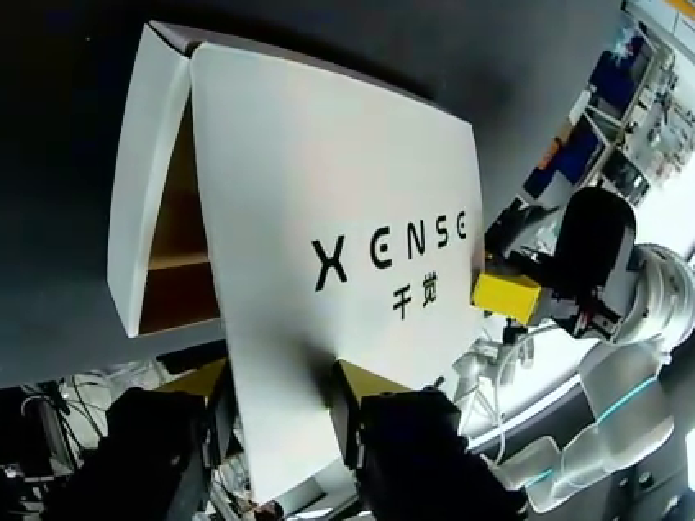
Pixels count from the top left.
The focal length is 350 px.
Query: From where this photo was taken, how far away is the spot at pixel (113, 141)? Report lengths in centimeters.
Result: About 11.1 centimeters
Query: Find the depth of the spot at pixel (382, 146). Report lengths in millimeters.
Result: About 130 millimeters
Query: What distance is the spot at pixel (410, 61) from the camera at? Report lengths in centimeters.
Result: About 18.5 centimeters
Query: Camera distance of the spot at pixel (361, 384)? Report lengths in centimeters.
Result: About 9.6 centimeters
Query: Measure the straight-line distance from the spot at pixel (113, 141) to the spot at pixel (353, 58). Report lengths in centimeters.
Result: About 12.4 centimeters
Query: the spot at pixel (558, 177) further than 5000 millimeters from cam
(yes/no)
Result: No
